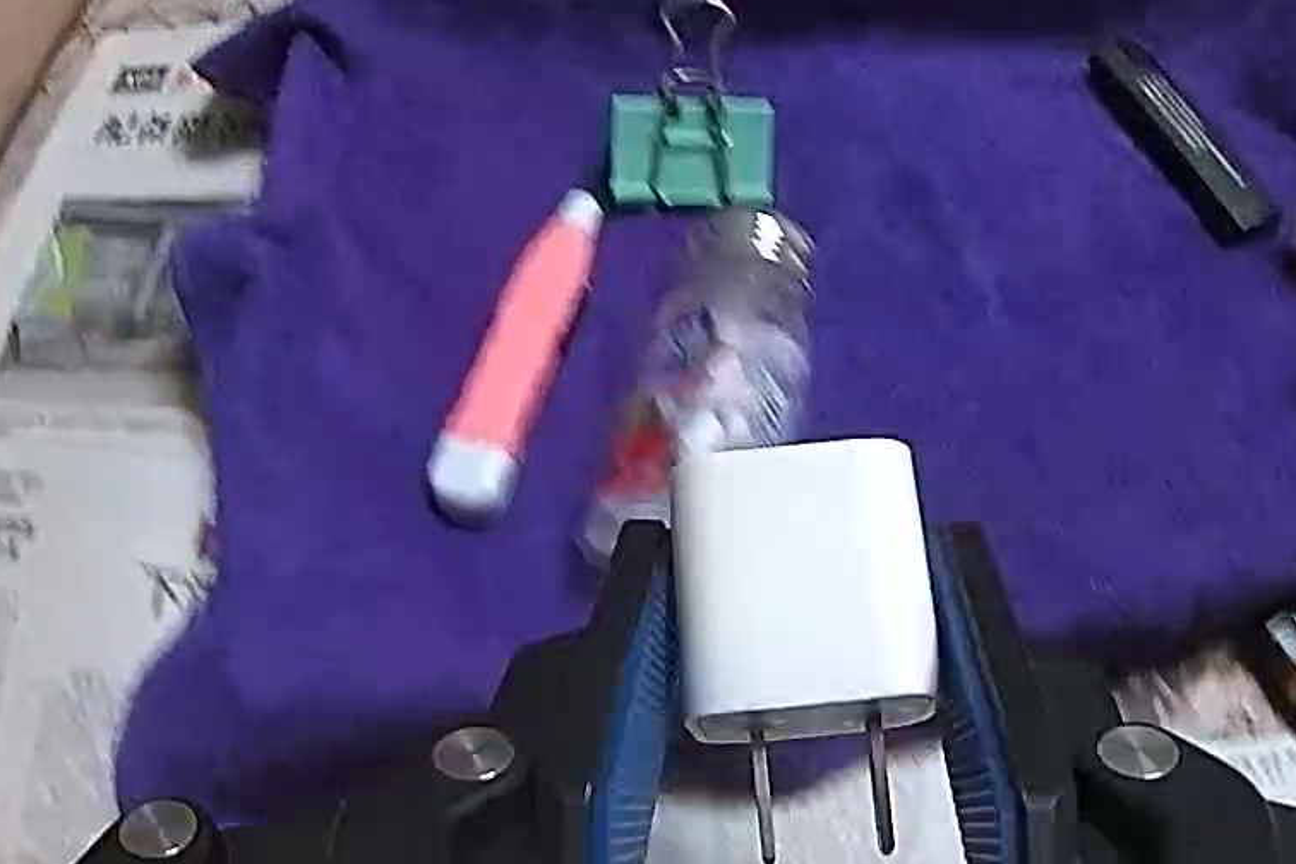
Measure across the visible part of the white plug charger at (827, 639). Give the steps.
Physical span ≈ 2.6 cm
Edges: (677, 645), (936, 636)
Span in pixels = √((936 - 677)² + (645 - 636)²) = 259 px
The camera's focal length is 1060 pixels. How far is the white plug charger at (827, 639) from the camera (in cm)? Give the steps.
Depth = focal length × physical span / span in pixels = 1060 × 2.6 / 259 = 10.6 cm
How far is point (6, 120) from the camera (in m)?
0.268
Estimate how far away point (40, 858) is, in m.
0.152
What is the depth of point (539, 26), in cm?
28.9
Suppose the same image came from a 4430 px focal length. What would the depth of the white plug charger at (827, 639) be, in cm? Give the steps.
Depth = focal length × physical span / span in pixels = 4430 × 2.6 / 259 = 44.5 cm
